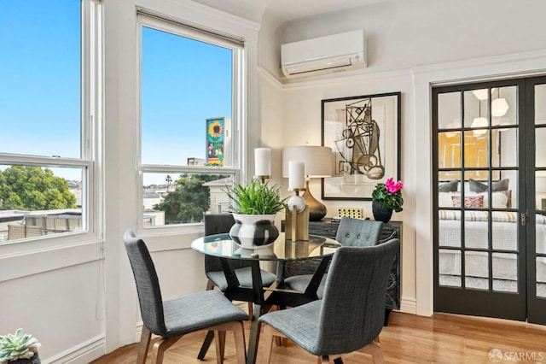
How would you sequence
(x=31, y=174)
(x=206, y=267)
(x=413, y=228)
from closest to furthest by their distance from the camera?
(x=31, y=174) < (x=206, y=267) < (x=413, y=228)

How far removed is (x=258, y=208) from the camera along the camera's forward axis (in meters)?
2.01

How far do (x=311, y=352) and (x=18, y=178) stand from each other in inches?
70.3

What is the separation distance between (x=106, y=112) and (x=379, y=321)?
2085mm

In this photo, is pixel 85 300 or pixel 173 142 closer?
pixel 85 300

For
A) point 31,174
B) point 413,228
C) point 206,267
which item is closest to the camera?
point 31,174

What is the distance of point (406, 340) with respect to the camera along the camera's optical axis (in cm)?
256

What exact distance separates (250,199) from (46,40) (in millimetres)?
1550

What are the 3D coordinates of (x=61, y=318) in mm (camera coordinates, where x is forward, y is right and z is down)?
(2021, -1259, 811)

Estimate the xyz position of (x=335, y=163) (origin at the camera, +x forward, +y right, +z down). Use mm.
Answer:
(3496, 646, -189)

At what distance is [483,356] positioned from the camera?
2.32 metres

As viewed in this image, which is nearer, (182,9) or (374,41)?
(182,9)

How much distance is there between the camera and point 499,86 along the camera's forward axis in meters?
2.97

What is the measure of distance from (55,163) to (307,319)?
1.71 m

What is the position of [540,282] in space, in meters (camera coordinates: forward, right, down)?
(2.84, 2.24, 0.84)

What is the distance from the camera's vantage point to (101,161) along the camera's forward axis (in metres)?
2.26

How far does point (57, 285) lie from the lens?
200 cm

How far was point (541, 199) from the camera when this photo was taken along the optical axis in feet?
9.30

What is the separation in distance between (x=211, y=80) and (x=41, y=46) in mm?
1279

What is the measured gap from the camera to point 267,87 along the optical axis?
342 centimetres

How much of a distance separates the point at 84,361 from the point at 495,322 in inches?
125

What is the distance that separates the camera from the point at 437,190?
10.4ft

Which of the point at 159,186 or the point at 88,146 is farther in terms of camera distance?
the point at 159,186
